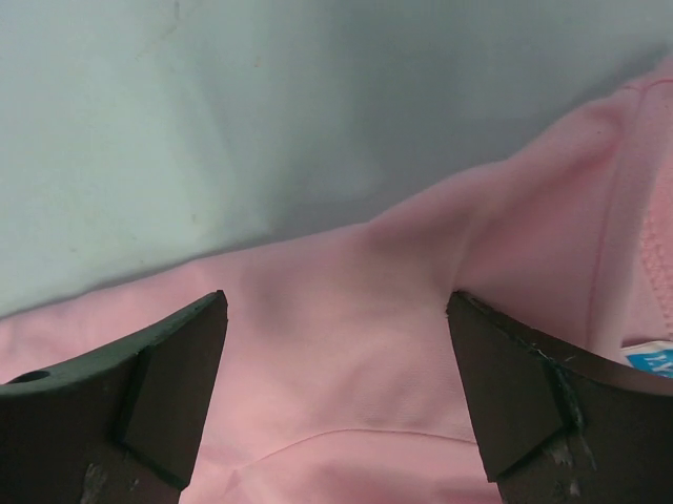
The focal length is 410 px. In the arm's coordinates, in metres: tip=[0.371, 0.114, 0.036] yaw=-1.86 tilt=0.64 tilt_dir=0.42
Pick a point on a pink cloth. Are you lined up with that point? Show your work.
Pink cloth: at (340, 406)
Spot straight below the gripper: (347, 291)
Offset right in the picture: about -0.004 m
Offset up in the picture: about -0.061 m
Picture right, in the arm's axes = (cos(yaw), sin(yaw)) = (cos(-1.86), sin(-1.86)) = (-0.285, -0.958)
Picture up, in the arm's axes = (-sin(yaw), cos(yaw)) = (0.958, -0.285)
Move = offset right * picture right + offset up * picture up = -0.004 * (-0.285, -0.958) + (-0.061) * (0.958, -0.285) = (-0.057, 0.021) m
Target = tip + move = (0.371, 0.114) + (-0.057, 0.021) = (0.314, 0.135) m
Length of the move = sqrt((-0.057)^2 + 0.021^2) = 0.061 m
Lined up (within 0.02 m)? 0.061 >= 0.02, so no
